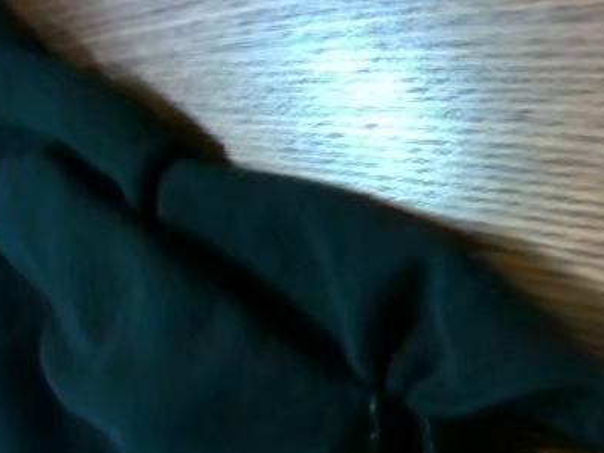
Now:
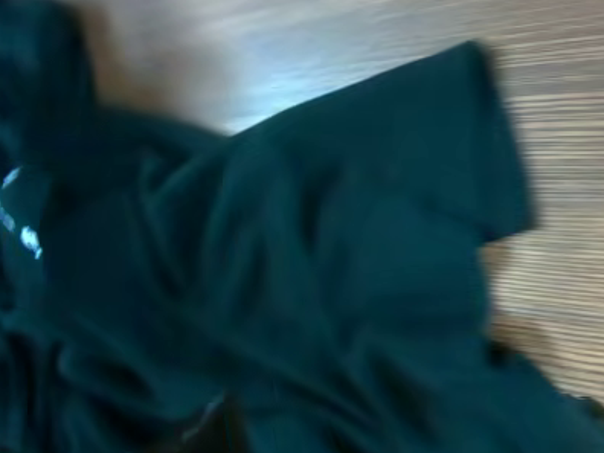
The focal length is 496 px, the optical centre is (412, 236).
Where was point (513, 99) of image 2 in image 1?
out of view
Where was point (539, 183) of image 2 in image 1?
out of view
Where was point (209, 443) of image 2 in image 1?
on the gripper
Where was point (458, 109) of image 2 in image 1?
out of view
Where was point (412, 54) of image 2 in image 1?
out of view
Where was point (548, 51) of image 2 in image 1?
out of view
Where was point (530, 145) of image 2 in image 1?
out of view
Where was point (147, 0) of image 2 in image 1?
out of view
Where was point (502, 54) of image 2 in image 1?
out of view
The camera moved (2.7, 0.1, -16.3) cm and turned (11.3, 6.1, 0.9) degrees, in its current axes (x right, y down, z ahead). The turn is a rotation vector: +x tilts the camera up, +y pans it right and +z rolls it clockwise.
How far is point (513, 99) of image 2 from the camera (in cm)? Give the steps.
In image 1: out of view, so can't triangulate
Depth ≈ 22.7 cm
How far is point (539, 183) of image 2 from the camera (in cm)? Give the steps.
In image 1: out of view, so can't triangulate
Depth ≈ 22.0 cm
